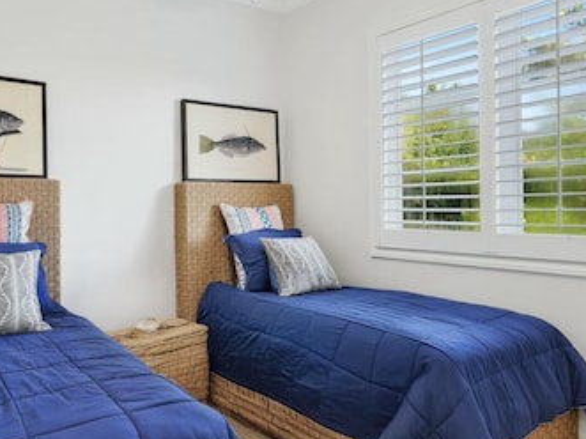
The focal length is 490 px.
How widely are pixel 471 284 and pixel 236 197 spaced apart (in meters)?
1.51

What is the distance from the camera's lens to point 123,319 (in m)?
2.89

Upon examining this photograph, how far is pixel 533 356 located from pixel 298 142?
6.90 ft

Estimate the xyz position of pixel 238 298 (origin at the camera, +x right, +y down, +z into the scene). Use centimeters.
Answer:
(-34, 46, 289)

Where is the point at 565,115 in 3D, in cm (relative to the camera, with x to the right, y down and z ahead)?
(123, -49, 259)

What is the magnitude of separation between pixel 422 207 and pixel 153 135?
172 cm

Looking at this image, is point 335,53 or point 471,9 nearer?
point 471,9

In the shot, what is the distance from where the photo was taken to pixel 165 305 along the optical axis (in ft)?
10.2

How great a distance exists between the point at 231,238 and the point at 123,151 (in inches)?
34.7

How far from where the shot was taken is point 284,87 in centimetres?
388

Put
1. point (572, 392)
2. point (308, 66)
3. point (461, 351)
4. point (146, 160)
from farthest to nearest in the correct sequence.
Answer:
point (308, 66), point (146, 160), point (572, 392), point (461, 351)

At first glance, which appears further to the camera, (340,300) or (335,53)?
(335,53)

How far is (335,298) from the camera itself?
9.34ft

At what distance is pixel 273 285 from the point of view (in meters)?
3.04

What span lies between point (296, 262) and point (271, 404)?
0.82 m

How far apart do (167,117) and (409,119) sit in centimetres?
152

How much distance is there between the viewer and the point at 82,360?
1599 mm

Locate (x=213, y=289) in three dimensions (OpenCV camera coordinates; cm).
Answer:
(-52, 44, 308)

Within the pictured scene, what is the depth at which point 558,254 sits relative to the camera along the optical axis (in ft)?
8.64

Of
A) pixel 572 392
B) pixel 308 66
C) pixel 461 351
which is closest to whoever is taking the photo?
pixel 461 351

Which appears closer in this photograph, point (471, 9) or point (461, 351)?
point (461, 351)

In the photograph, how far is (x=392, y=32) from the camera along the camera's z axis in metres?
3.21

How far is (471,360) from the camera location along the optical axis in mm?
2047
